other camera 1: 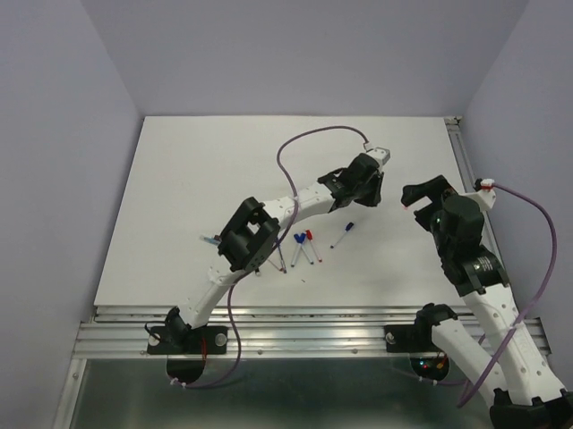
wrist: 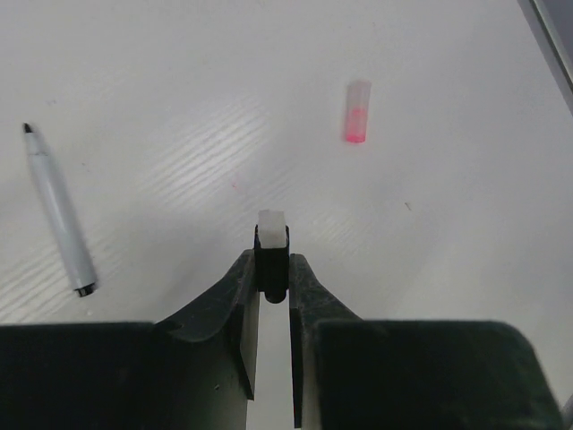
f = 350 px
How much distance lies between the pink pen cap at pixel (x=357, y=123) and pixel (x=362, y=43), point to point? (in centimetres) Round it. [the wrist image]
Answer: I'd say 6 centimetres.
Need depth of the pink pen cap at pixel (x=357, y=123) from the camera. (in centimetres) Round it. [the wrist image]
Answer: Around 23 centimetres.
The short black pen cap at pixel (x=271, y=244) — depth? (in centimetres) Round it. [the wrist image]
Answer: Somewhere near 12 centimetres.
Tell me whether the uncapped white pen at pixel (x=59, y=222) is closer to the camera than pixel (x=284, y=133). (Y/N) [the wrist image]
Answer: Y
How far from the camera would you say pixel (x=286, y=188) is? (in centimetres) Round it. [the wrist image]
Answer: About 22 centimetres.
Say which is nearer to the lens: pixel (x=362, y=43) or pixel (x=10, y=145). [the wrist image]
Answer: Pixel (x=10, y=145) sits closer.
